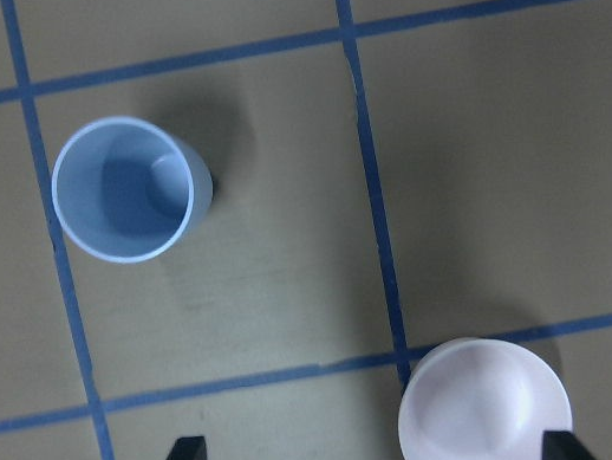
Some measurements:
Q1. depth of the spot at pixel column 351, row 66
A1. 39.9 cm.

Q2. What's the depth of the spot at pixel column 449, row 188 in this frame?
A2. 40.7 cm.

Q3. Depth to the spot at pixel column 11, row 202, please.
A3. 42.6 cm.

Q4. Does the spot at pixel column 583, row 207 fall at a range of less than 100 cm from the camera? Yes or no?
A4. Yes.

Q5. How far is the spot at pixel column 281, row 194 from me, looking through this camera?
A5. 41.4 cm.

Q6. Quick check: how far is the spot at pixel column 176, row 405 from the spot at pixel column 11, row 202?
A6. 19.8 cm.

Q7. So how far away from us is the spot at pixel column 176, row 405 in this picture?
A7. 43.8 cm.

Q8. Measure the straight-line distance from the spot at pixel column 333, row 374 to the spot at pixel column 281, row 194.
A8. 14.5 cm.

